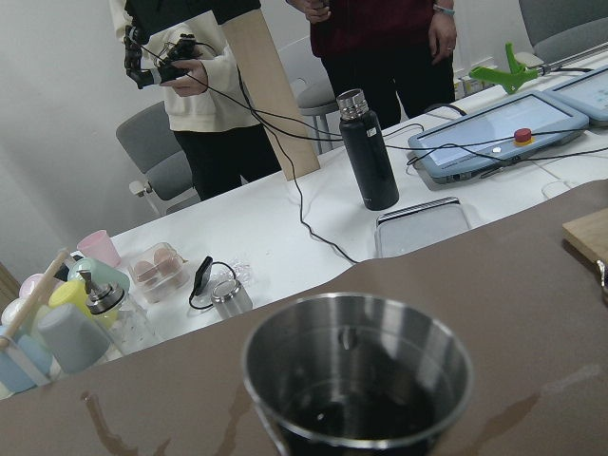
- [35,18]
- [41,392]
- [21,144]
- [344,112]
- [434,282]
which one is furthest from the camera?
[21,144]

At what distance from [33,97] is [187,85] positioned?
50.02 inches

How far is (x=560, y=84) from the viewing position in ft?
3.141

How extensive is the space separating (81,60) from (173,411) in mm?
2095

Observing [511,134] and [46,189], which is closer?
[511,134]

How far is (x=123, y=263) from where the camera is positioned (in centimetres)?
108.2

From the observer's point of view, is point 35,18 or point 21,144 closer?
point 35,18

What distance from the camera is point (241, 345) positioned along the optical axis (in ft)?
1.711

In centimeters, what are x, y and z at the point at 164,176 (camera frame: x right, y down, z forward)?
(-65.5, -25.5, 207.5)

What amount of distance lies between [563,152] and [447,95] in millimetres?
728

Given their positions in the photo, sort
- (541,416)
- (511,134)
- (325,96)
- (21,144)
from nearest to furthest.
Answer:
(541,416)
(511,134)
(325,96)
(21,144)

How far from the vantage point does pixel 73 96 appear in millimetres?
2139

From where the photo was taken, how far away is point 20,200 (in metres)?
2.313

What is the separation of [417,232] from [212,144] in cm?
97.7

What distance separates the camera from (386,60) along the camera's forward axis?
54.04 inches

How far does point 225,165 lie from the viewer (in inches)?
60.43

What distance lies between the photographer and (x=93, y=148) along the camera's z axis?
7.434 ft

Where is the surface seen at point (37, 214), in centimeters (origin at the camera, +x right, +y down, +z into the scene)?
(-143.1, -8.7, 236.4)

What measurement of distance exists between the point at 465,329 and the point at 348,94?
495mm

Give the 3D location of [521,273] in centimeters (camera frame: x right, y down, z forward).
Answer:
(22.4, 4.4, 45.7)

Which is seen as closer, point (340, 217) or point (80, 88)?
point (340, 217)

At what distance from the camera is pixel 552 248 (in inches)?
18.48

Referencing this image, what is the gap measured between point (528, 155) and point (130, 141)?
1730 millimetres
